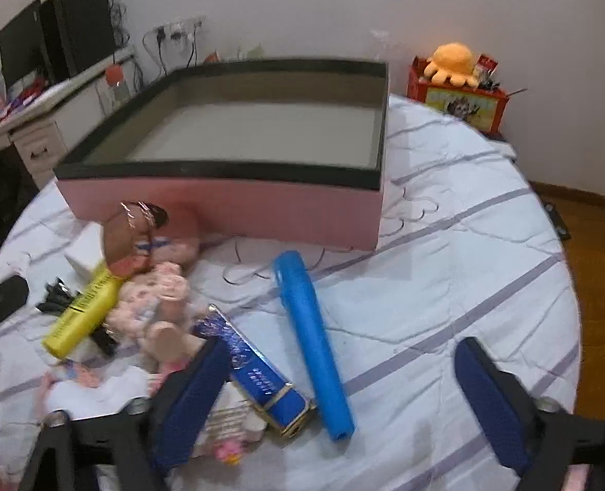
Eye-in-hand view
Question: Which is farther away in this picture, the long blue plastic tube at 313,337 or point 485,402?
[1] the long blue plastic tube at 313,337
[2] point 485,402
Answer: 1

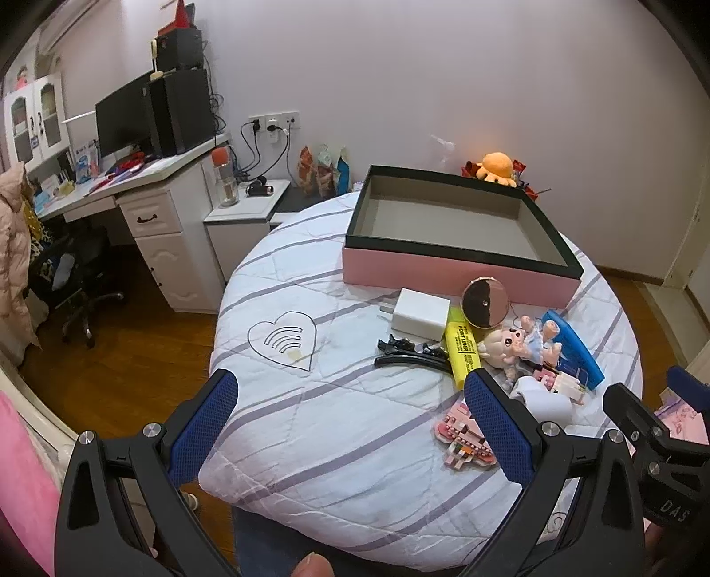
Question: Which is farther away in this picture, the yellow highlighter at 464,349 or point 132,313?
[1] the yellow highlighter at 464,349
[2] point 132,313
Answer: 2

